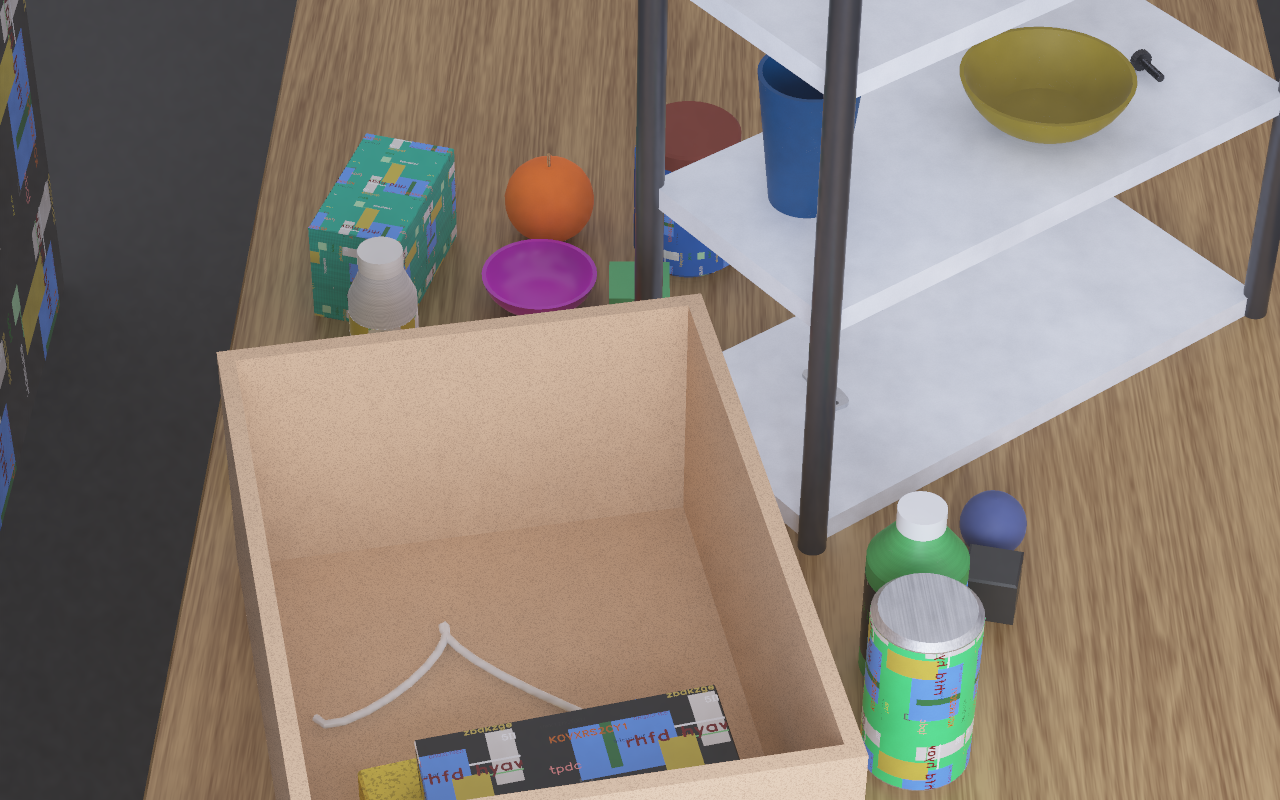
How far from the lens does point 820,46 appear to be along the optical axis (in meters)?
1.800

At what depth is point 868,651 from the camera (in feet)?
5.908

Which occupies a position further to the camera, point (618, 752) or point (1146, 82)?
point (1146, 82)

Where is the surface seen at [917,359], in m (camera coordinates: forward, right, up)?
(2.125, 0.189, 0.028)

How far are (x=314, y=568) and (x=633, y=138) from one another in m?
0.521

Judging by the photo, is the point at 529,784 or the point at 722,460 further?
the point at 722,460

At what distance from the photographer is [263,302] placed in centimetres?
219.1

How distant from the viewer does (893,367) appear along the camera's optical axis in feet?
6.948

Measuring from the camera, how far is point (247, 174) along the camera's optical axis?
10.923ft

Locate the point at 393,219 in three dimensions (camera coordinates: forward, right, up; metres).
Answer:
(2.137, -0.169, 0.124)

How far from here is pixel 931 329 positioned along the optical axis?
2.150m

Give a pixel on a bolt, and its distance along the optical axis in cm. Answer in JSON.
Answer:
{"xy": [1144, 62], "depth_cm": 208.2}

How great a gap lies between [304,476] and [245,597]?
0.279 feet

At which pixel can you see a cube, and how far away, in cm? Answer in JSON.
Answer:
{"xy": [996, 581], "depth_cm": 192.9}

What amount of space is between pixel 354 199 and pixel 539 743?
0.537 meters

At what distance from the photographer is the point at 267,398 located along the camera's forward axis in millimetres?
1897

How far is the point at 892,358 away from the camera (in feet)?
6.972

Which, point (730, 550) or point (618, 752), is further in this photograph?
point (730, 550)

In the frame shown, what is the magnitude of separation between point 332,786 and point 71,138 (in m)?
1.683
